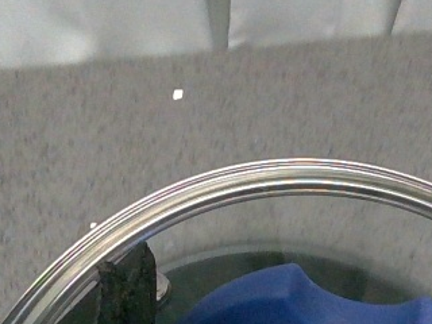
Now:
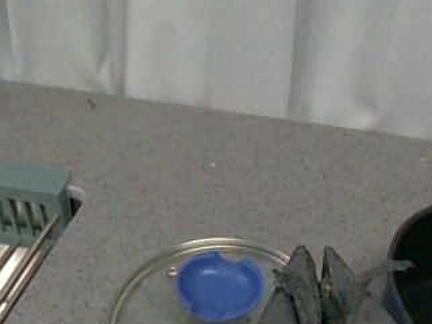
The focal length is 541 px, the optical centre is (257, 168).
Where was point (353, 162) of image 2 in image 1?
[57, 135]
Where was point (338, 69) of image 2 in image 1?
out of view
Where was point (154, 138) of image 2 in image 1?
out of view
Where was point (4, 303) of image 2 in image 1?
out of view
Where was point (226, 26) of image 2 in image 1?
out of view
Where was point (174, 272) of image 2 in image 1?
out of view
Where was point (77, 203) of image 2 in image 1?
out of view
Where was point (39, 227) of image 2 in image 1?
out of view
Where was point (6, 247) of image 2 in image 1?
out of view
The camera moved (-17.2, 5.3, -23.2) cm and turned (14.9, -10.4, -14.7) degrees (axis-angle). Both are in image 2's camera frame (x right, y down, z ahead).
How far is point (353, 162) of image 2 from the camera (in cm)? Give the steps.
Same point in image 1: (57, 135)
Lens distortion: small
Corrected for the turn = (57, 135) rotated by (-14.9, 10.4, 14.7) degrees = (158, 238)
Disparity in x = 158 - 353 = -195 px
Pixels from centre = 158 - 257 = -99 px
Depth = (focal length * move right - pixels from centre * move ahead) / disparity = (541 * (-17.2) - (-99) * (-23.2)) / (-195) = (-9305.2 - 2296.8) / (-195) = -11602 / (-195) = 59.5 cm
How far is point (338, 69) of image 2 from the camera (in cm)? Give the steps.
Same point in image 1: out of view, so can't triangulate
Estimated depth ~ 61.5 cm
